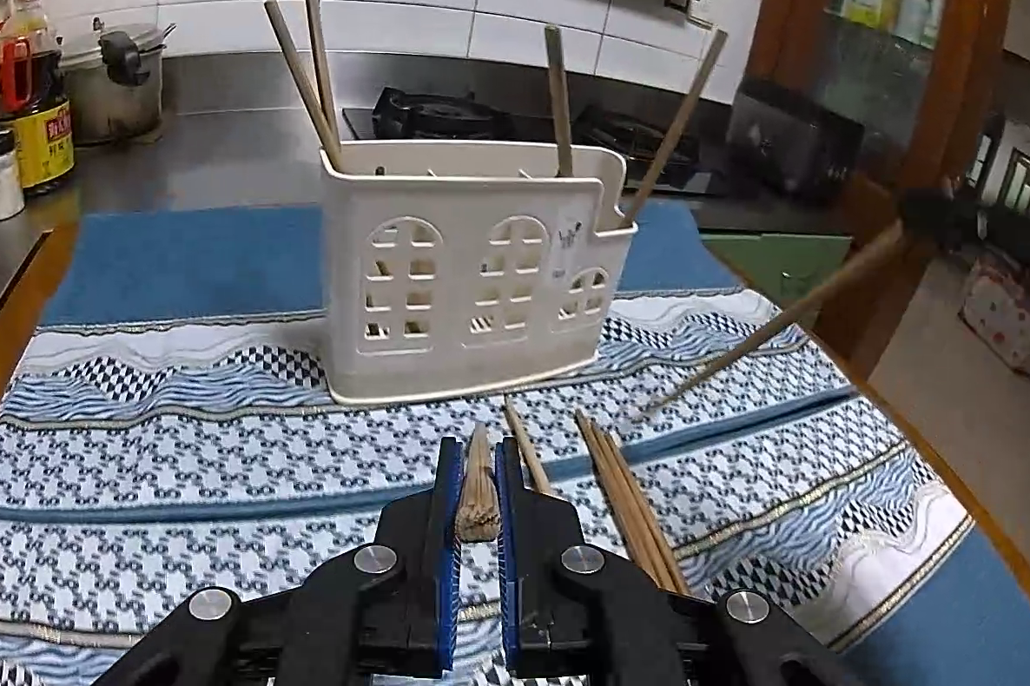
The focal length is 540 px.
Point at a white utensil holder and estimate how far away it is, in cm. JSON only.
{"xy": [472, 272], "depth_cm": 28.9}
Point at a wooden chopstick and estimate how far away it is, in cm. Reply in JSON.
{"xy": [303, 80], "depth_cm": 23.7}
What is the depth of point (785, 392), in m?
0.383
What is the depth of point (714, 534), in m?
0.271
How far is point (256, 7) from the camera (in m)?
0.847
